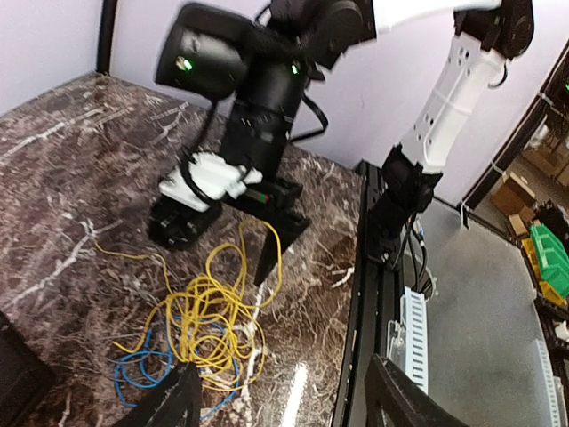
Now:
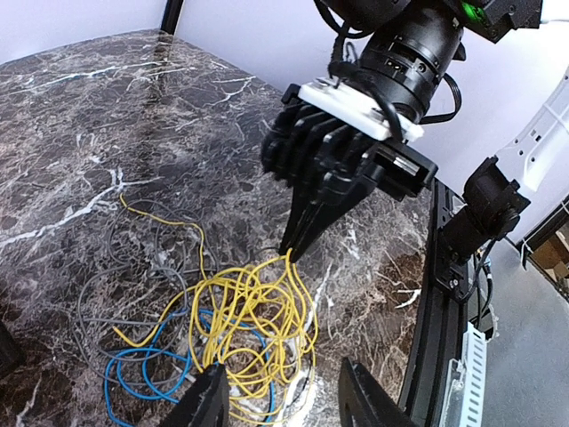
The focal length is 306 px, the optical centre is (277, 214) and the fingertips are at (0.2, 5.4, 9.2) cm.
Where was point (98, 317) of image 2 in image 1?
[100, 337]
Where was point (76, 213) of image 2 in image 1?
[64, 264]
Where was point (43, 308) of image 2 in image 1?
[59, 341]
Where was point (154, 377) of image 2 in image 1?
[149, 371]
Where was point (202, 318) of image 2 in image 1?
[174, 322]
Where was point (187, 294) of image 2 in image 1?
[160, 307]
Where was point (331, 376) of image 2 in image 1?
[281, 350]
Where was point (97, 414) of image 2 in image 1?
[115, 407]
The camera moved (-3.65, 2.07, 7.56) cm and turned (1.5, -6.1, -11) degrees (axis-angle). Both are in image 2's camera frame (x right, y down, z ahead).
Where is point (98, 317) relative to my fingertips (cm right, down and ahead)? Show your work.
Match in image 1: (100, 337)
Lens distortion: too large to triangulate
Depth ≈ 18.4 cm
Right of the camera ≈ -12.8 cm
Down from the camera ≈ 7.3 cm
Offset = (right, down, depth) - fingertips = (-12.8, 7.3, 18.4) - (0.2, 5.4, 9.2) = (-13.0, 1.9, 9.2) cm
Between the fingers? no
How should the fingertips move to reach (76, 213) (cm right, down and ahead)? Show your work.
Match in image 1: (64, 264)
Lens distortion: too large to triangulate
Depth ≈ 22.9 cm
Right of the camera ≈ -17.7 cm
Down from the camera ≈ -0.1 cm
Offset = (right, down, depth) - fingertips = (-17.7, -0.1, 22.9) - (0.2, 5.4, 9.2) = (-17.9, -5.5, 13.7) cm
Between the fingers? no
